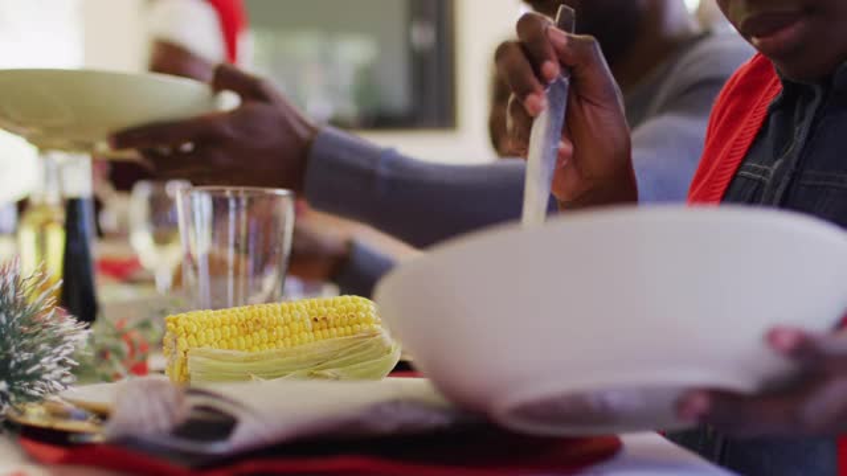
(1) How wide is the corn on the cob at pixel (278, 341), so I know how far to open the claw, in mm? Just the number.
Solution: 52
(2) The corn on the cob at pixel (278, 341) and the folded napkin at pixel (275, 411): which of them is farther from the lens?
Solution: corn on the cob
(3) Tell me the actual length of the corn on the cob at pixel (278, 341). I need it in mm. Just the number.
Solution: 163
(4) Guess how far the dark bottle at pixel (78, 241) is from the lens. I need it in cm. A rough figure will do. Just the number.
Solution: 147
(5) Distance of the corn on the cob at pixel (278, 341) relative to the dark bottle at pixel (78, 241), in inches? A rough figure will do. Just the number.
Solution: 21
